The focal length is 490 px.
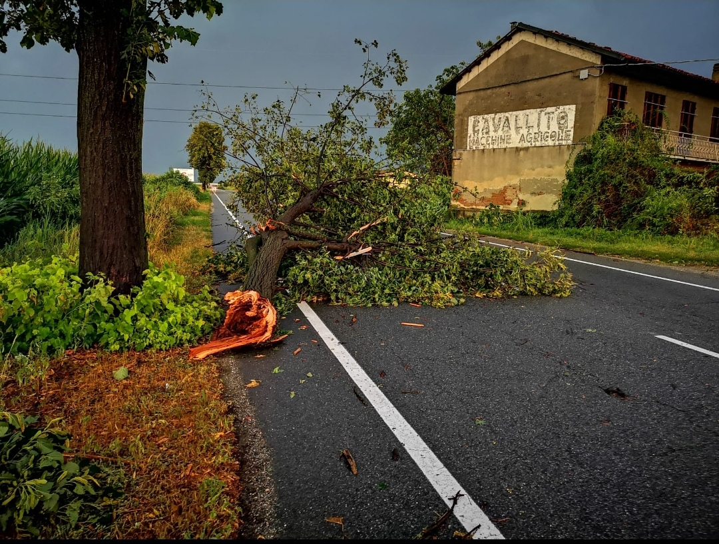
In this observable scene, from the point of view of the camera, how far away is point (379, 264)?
7.16 m

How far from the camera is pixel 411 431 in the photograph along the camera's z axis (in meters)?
3.16

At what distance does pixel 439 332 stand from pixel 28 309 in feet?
12.6

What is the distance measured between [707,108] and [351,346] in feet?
82.8

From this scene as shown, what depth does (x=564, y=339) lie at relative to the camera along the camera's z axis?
16.7 feet

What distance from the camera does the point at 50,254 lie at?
259 inches

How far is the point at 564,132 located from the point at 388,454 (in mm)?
18871

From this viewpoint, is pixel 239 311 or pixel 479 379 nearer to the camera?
pixel 479 379

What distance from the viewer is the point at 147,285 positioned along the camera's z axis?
448 cm

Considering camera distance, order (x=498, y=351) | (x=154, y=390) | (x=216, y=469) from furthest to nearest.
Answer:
1. (x=498, y=351)
2. (x=154, y=390)
3. (x=216, y=469)

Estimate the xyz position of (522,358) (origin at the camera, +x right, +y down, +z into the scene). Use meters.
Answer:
(1.50, 0.79, 4.49)

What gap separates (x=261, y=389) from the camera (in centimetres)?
380

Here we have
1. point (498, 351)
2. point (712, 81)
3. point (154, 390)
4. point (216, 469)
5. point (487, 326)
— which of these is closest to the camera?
point (216, 469)

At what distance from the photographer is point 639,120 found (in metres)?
17.7

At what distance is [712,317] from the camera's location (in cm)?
607

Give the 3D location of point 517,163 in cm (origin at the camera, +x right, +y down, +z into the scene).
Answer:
(668, -459, 2069)

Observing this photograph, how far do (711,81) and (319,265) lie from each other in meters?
22.8

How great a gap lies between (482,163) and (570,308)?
17002 millimetres

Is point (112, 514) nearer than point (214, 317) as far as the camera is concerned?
Yes

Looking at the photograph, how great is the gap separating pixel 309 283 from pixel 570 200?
14072 millimetres

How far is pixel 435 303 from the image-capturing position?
258 inches

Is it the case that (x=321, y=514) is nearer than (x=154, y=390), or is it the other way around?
(x=321, y=514)

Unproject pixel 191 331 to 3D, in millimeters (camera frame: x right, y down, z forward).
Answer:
(-1645, 580, 4789)
